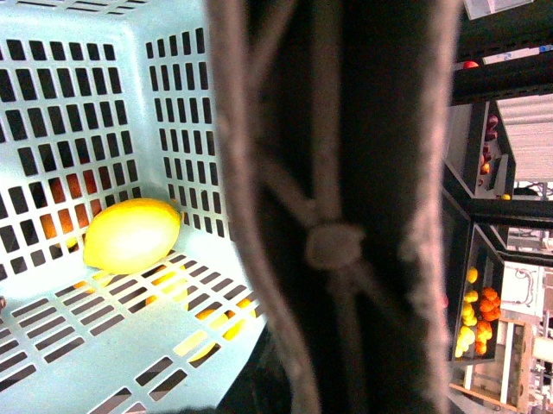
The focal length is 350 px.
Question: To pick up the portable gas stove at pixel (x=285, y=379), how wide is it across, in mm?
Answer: I can't see the portable gas stove here.

